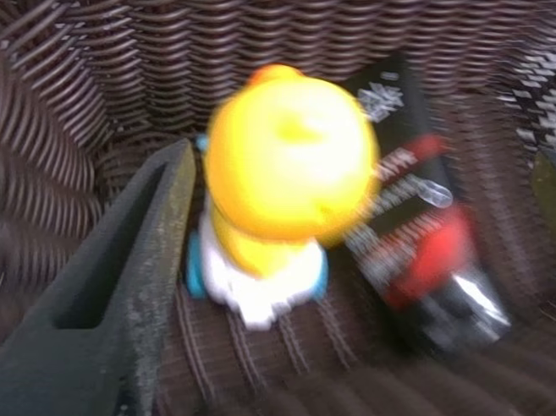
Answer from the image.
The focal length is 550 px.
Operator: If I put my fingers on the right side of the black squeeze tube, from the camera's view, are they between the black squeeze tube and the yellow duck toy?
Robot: no
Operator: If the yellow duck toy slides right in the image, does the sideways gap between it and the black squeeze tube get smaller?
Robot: yes
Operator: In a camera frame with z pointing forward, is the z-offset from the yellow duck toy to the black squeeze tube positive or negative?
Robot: positive
